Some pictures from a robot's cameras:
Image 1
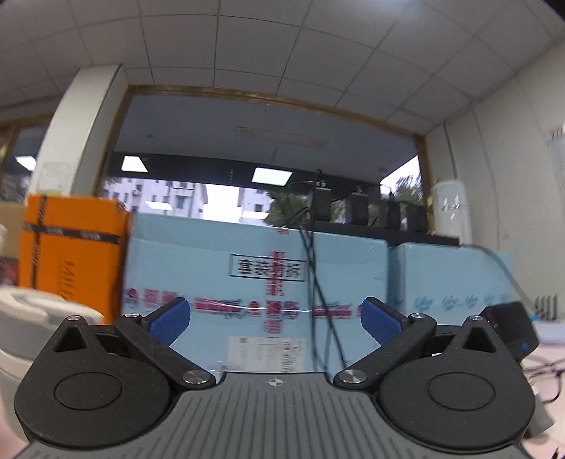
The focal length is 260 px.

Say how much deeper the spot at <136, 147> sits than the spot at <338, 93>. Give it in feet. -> 3.5
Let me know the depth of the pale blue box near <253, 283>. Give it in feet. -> 1.4
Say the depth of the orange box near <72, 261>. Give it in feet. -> 1.1
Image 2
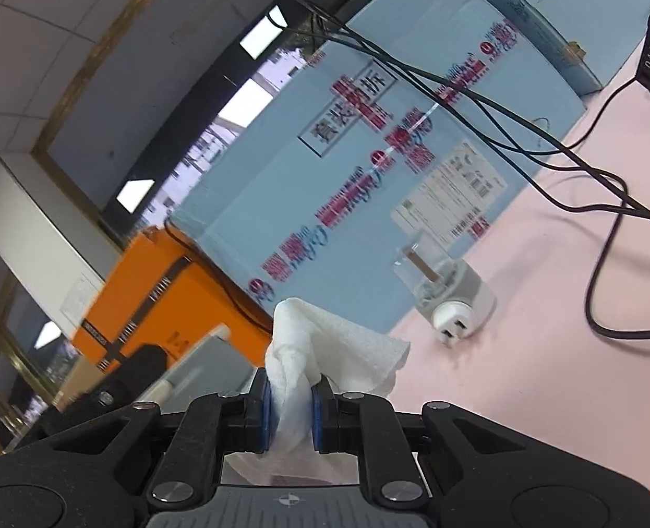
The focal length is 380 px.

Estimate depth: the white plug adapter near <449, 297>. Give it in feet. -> 0.9
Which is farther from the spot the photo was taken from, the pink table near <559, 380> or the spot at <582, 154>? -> spot at <582, 154>
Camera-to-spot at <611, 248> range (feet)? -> 0.7
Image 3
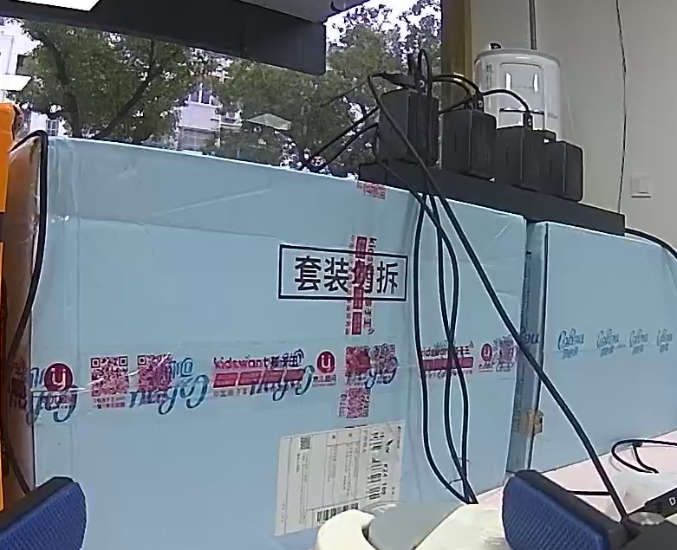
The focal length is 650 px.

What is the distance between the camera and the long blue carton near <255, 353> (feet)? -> 1.4
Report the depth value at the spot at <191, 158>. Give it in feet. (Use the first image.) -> 12.2
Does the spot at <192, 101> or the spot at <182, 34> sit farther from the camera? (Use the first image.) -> spot at <192, 101>
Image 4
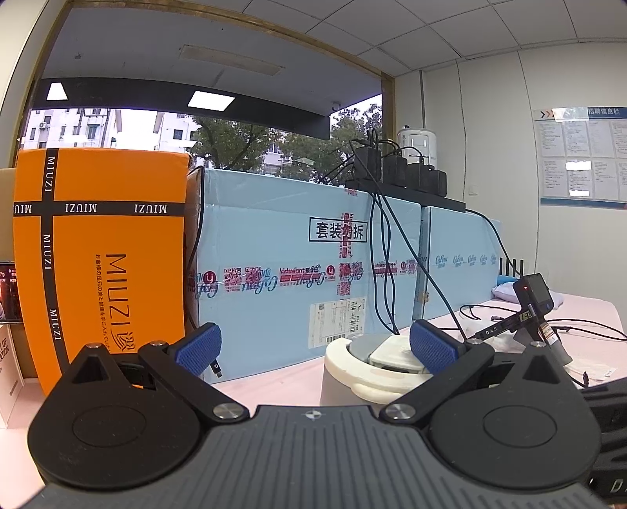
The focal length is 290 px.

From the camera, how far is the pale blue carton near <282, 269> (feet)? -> 1.4
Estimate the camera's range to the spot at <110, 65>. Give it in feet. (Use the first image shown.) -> 5.6
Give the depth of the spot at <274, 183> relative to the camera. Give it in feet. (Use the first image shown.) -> 13.4
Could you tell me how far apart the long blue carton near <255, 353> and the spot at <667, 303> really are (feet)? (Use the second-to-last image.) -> 2.3
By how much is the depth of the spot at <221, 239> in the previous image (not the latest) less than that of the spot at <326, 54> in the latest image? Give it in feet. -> 6.5
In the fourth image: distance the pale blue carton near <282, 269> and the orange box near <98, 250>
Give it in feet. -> 0.8
